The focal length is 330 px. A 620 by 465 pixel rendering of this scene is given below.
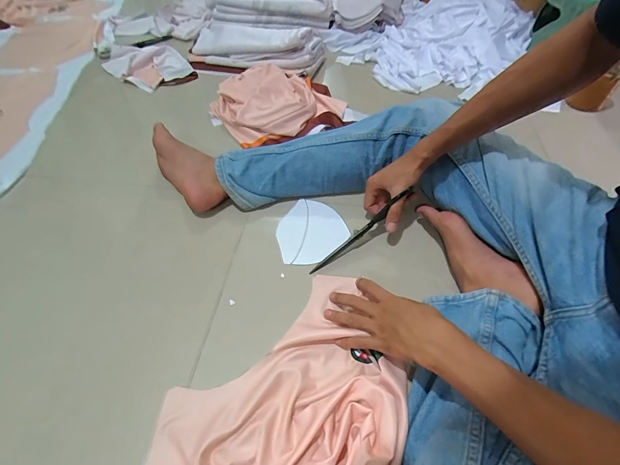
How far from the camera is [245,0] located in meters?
1.081

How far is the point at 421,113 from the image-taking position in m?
0.579

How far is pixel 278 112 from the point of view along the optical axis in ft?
2.505

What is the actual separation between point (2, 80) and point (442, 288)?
1359mm

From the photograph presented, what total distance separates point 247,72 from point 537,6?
970 mm

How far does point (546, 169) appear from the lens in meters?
0.481

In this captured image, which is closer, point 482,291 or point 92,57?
point 482,291

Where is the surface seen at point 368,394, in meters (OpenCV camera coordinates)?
(0.068, 0.189, 0.381)

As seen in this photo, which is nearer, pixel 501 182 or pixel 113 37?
pixel 501 182

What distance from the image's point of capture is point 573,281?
0.385 m

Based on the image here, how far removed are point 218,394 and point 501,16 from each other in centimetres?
128.9

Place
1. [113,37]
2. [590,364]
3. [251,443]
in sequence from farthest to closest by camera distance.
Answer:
[113,37]
[251,443]
[590,364]

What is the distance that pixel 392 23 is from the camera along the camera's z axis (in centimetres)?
111.9

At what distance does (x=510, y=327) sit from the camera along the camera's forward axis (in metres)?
0.403

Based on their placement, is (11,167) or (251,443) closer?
(251,443)

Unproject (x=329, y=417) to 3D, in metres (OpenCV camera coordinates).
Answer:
(0.023, 0.216, 0.383)

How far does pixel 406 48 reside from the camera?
1000 millimetres

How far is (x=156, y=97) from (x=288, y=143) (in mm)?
567

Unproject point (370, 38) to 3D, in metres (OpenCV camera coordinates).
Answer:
(0.203, -0.652, 1.095)

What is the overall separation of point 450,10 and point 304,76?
528mm

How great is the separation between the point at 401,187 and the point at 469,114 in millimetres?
138

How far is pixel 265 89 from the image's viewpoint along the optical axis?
78.6cm

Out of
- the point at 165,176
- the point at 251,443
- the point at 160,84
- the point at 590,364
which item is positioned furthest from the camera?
the point at 160,84
